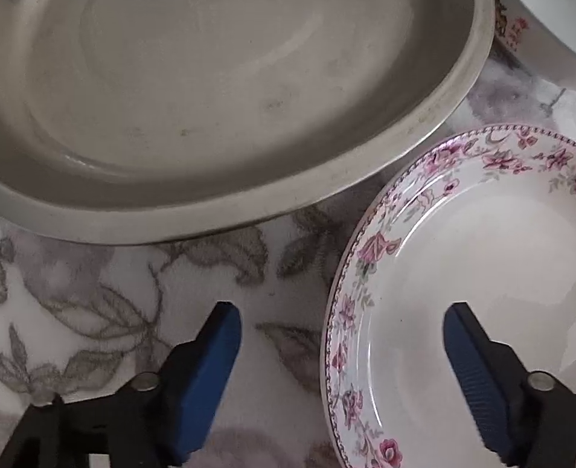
please estimate depth for point 232,114
=> around 12.2 cm
Is point 186,9 more in the foreground than point 240,174? Yes or no?
=> no
Judging from the image, how far is point 232,114 from point 80,87?
=> around 6.7 cm
What distance separates point 70,291 from the camera?
=> around 13.3 cm
Depth estimate for point 155,136, please.
=> around 11.9 cm
